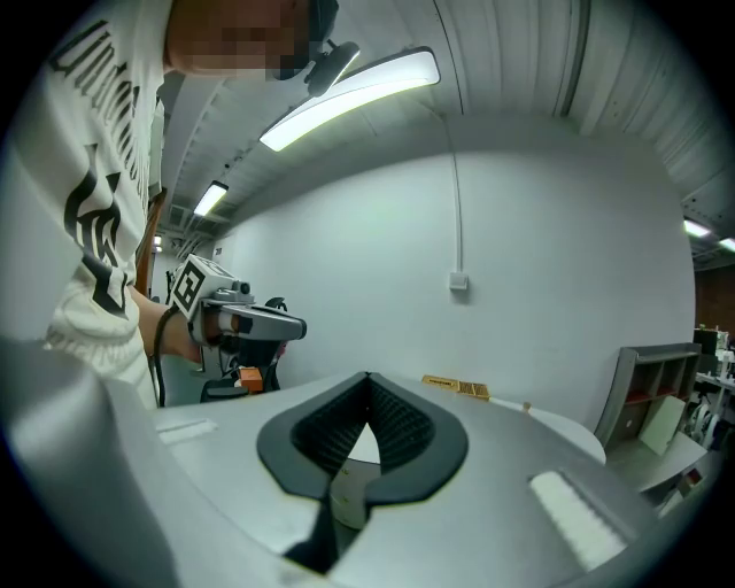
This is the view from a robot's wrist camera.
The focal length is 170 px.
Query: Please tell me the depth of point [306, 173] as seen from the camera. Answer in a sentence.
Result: From where the picture was taken, point [306, 173] is about 154.5 centimetres away.
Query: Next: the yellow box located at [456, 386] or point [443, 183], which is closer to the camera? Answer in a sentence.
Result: The nearer to the camera, of the yellow box located at [456, 386] and point [443, 183], is the yellow box located at [456, 386].
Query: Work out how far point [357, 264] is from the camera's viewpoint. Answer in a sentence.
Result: Point [357, 264] has a depth from the camera of 116.1 centimetres.
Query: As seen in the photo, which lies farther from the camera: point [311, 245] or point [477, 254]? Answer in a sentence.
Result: Ranking point [311, 245] and point [477, 254] by depth, the farther comes out as point [311, 245].
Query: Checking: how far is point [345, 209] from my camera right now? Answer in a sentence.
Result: The distance between the camera and point [345, 209] comes out to 125.2 centimetres.
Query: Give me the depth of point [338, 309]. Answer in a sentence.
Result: Point [338, 309] is at a depth of 121.3 centimetres.
